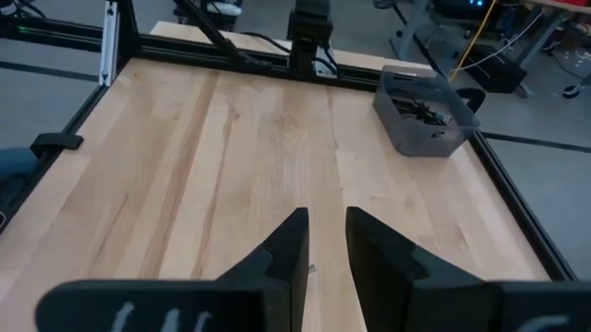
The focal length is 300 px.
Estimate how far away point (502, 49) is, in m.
2.759
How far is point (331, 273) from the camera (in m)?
0.371
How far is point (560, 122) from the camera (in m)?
2.439
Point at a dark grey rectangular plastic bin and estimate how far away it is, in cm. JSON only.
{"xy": [419, 138], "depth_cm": 51.9}
